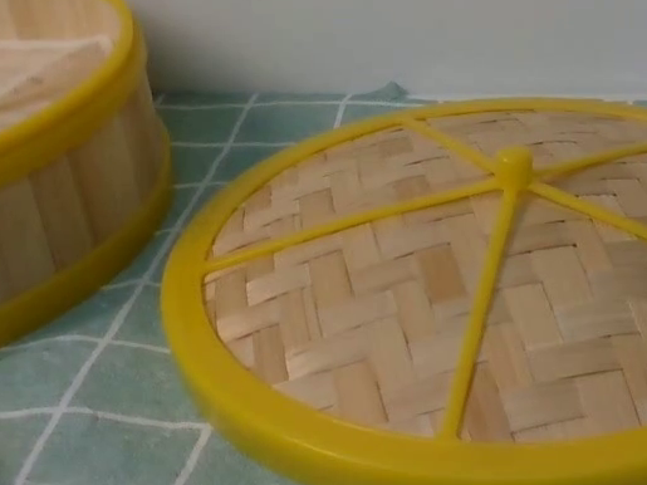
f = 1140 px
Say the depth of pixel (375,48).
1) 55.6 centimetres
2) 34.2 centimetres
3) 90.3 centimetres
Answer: 1
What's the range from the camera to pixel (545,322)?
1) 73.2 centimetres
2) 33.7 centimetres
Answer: 2
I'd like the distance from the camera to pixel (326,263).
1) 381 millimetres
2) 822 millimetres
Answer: 1
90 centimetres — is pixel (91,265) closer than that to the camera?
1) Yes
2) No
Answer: 1
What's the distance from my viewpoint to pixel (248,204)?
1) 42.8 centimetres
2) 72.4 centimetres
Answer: 1
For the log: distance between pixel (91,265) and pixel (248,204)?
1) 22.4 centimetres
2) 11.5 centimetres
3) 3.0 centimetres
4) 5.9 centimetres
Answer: 4
